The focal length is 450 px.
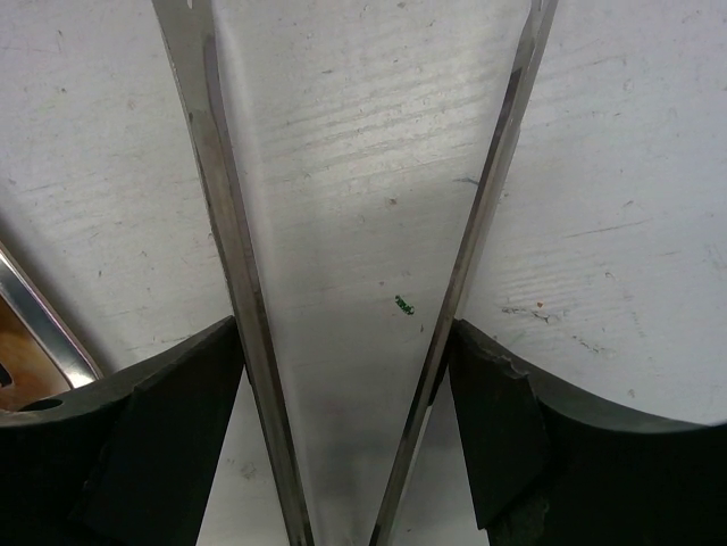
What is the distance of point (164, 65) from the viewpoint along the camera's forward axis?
5.64 inches

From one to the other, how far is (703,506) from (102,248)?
0.17m

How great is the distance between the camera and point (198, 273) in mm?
156

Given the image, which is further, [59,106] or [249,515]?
[249,515]

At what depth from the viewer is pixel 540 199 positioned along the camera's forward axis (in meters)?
0.14

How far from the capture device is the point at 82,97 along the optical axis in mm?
148

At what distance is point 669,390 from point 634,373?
0.01m

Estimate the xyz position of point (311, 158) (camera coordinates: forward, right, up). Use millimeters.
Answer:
(144, -17, 39)

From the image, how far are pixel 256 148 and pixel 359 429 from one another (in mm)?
104

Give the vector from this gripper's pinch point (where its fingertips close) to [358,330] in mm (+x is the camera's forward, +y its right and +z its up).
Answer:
(5, 4, -1)

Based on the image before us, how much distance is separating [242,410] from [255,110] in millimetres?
105

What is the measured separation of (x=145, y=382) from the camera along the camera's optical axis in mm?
89

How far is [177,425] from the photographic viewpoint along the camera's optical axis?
0.10 meters

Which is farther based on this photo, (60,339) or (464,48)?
(60,339)

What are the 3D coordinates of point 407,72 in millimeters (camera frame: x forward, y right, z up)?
(136, 13, 64)

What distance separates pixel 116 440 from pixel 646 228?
0.15 metres

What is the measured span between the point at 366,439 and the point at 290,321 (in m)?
0.05

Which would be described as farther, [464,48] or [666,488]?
[464,48]

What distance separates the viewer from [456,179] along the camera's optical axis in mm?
141

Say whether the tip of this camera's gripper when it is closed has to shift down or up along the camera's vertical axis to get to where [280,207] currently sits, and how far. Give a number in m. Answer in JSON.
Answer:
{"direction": "up", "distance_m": 0.041}

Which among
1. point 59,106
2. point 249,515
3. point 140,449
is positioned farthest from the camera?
point 249,515

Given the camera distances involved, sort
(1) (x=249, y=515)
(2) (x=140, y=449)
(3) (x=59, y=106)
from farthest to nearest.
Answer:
(1) (x=249, y=515)
(3) (x=59, y=106)
(2) (x=140, y=449)

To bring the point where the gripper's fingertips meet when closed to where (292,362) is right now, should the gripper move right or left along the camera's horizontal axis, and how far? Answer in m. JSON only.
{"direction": "left", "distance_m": 0.019}

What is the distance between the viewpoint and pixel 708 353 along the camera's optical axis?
0.471 ft

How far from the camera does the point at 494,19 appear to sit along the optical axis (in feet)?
0.43

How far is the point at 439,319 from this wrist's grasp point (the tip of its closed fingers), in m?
0.03

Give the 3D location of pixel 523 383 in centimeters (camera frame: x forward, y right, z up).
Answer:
(9.0, 3.2, -2.1)
